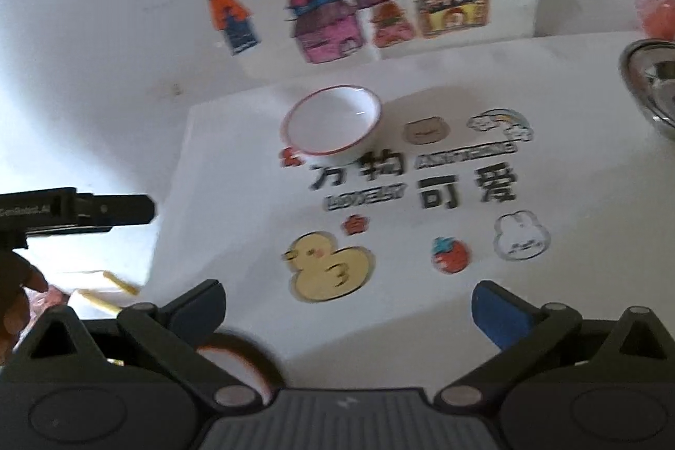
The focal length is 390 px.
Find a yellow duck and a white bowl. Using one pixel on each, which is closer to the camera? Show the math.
Yellow duck: at (328, 274), depth ≈ 28.8 cm
White bowl: at (334, 123), depth ≈ 36.6 cm
Comparison: 28.8 < 36.6
Closer: yellow duck
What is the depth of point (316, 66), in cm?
45.1
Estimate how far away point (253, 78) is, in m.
0.463
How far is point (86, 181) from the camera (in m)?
0.623
